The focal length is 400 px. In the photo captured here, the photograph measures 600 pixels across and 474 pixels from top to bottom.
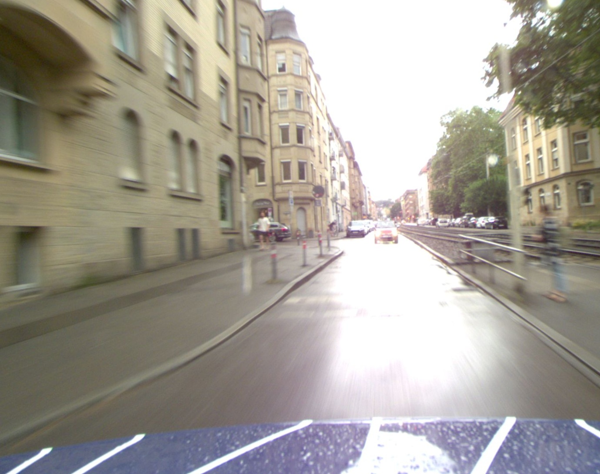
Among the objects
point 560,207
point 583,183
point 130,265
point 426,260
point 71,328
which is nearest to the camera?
point 71,328

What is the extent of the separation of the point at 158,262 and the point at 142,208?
161 cm

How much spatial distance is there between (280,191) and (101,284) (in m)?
26.2

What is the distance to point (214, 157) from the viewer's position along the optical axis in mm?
16262

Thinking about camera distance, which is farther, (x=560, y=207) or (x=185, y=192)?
(x=560, y=207)

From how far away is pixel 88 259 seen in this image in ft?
31.9

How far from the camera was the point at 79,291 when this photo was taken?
9451 millimetres

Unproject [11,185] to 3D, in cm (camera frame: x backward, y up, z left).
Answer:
(-812, 95, 492)

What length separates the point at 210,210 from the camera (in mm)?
15752

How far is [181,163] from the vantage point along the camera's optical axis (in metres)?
13.9

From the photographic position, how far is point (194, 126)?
1473 centimetres

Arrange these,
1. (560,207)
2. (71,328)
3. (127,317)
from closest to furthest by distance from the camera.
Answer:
(71,328) → (127,317) → (560,207)

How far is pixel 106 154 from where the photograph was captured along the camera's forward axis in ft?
34.3

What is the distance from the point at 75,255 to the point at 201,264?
5524 mm

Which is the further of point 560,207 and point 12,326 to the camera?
point 560,207

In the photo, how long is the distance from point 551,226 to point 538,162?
7.28m

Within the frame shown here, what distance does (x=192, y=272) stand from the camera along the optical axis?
42.7ft

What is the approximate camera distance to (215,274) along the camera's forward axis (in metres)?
12.3

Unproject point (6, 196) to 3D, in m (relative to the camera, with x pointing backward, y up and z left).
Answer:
(-8.00, 0.72, 4.91)

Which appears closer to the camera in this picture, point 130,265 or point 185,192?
point 130,265

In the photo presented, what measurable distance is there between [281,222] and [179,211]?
2256cm

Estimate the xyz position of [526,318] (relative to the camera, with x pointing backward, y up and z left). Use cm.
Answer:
(-565, -129, -353)

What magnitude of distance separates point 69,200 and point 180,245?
4.62 m
